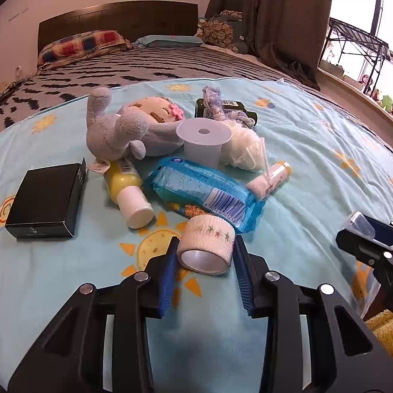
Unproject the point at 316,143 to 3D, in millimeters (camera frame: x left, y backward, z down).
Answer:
(-179, -231, -80)

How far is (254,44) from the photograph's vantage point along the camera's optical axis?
1.006 m

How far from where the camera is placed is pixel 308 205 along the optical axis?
157 millimetres

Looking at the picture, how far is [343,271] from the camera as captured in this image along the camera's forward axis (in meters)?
0.111

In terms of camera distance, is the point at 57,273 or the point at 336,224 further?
the point at 336,224

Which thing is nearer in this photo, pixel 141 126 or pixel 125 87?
pixel 141 126

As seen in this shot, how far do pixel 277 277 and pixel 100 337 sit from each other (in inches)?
3.13

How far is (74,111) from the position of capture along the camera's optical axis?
268 millimetres

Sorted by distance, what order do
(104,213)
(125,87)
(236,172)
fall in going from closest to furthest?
(104,213), (236,172), (125,87)

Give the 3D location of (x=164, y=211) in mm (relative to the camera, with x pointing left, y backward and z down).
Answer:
(26, -148, 12)

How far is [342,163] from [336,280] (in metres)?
0.179

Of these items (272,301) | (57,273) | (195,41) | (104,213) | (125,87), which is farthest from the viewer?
(195,41)

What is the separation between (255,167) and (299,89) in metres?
0.673

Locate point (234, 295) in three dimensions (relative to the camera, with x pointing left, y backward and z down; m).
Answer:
(-0.024, -0.106, 0.064)

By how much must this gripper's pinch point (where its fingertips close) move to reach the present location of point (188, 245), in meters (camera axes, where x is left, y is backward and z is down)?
(0.012, 0.030, -0.007)

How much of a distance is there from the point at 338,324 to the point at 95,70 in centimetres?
88.5

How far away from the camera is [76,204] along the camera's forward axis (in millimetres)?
135

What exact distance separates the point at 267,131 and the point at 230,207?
6.47 inches

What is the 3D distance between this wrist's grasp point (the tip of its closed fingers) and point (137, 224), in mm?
53

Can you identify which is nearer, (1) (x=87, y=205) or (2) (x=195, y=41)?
(1) (x=87, y=205)

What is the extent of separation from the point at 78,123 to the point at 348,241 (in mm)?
367

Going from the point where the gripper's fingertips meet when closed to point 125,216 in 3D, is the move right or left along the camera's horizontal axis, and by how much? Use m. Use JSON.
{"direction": "left", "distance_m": 0.060}

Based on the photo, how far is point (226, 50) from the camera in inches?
45.76

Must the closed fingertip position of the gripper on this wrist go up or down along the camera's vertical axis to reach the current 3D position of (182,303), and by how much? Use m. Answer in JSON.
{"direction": "down", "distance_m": 0.032}

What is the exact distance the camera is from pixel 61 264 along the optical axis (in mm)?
105

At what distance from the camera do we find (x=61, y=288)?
0.093 m

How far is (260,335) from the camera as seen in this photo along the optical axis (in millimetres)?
87
